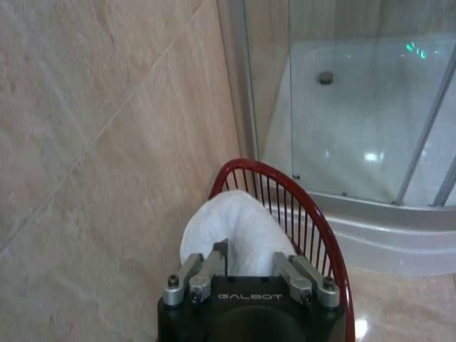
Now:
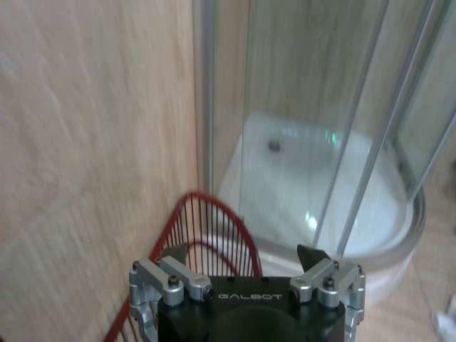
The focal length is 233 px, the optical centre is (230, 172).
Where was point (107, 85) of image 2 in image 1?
[69, 30]
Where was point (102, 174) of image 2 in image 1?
[94, 175]
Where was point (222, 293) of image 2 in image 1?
on the gripper
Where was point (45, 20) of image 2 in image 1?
out of view
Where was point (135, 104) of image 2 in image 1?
[129, 56]
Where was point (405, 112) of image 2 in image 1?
out of view
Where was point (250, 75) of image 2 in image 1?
out of view
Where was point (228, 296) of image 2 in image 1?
on the gripper
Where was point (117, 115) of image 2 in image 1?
[101, 78]
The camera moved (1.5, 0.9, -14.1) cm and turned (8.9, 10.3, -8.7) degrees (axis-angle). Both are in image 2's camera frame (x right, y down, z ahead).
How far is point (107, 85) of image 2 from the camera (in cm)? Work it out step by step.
Same point in image 1: (69, 30)
Lens distortion: small, but non-square pixels can throw off triangulation
Depth by eye ≈ 32.1 cm
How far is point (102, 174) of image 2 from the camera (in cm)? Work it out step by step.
Same point in image 1: (94, 175)
Lens distortion: small
Corrected for the turn = (94, 175) rotated by (-8.9, -10.3, 8.7) degrees = (28, 187)
Parallax in x = 28 - 102 = -74 px
Pixels from centre = 28 - 230 = -202 px
Depth = (focal length · move right - pixels from centre · move ahead) / parallax = (233 · 1.5 - (-202) · (-14.1)) / (-74) = (349.5 - 2848.2) / (-74) = -2498.7 / (-74) = 33.8 cm
